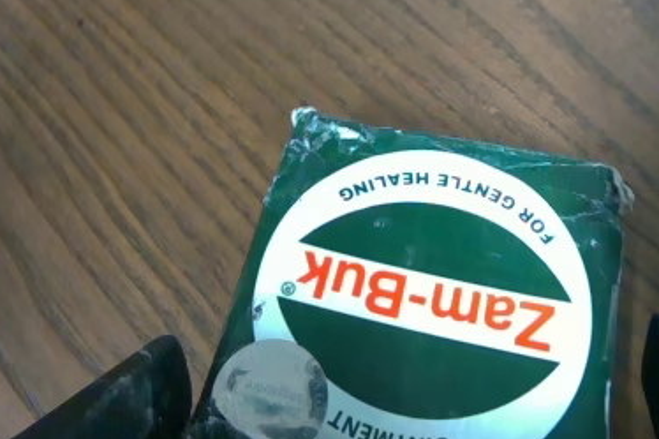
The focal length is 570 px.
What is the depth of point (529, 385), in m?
0.088
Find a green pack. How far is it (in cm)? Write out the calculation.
Location: (413, 365)
Endpoints: (238, 285), (612, 355)
Size in the image = sqrt((612 - 238)^2 + (355 - 285)^2) = 380 px
Actual size: about 6.2 cm
Distance from the camera = focal length * actual size / size in the image = 570 * 6.2 / 380 = 9.3 cm
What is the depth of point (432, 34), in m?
0.147
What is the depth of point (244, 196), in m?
0.128
